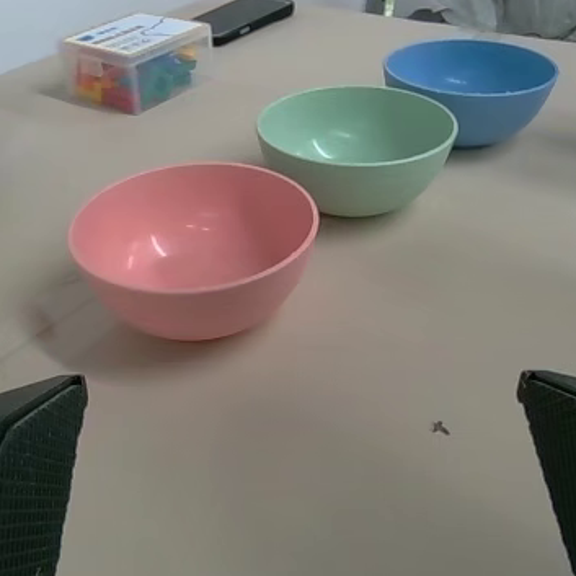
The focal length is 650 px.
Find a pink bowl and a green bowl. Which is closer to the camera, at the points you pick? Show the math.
Pink bowl: pixel (191, 250), depth: about 40.5 cm
Green bowl: pixel (366, 147), depth: about 49.2 cm
Comparison: 40.5 < 49.2
Closer to the camera: pink bowl
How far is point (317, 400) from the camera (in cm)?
31.2
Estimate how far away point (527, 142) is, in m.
0.508
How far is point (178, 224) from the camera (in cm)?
40.6
